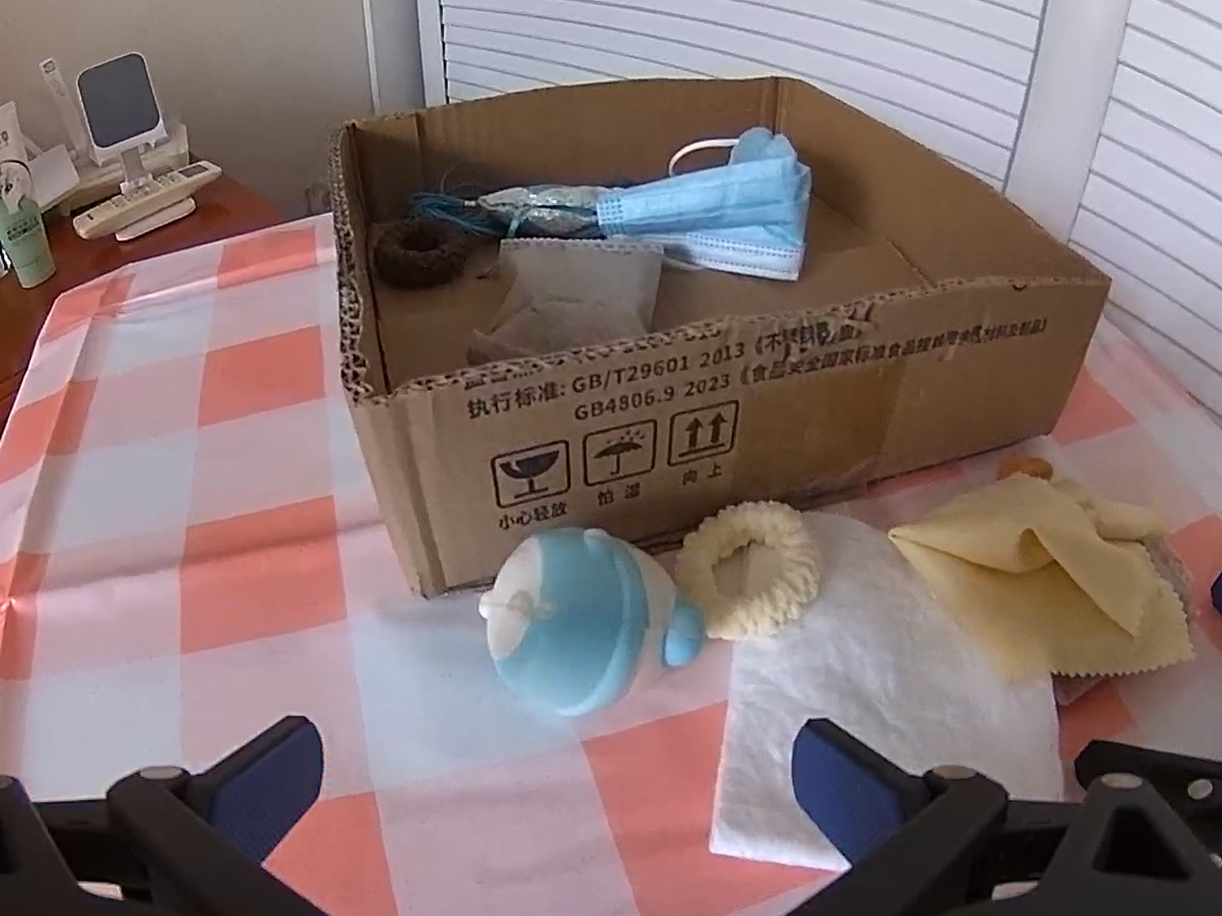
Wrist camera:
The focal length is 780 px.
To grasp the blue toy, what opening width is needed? Best guess: 0.046 m.
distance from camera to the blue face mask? It's roughly 0.285 m from the lens.
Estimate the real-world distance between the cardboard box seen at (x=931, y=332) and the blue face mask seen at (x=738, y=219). Somewhere around 0.114 m.
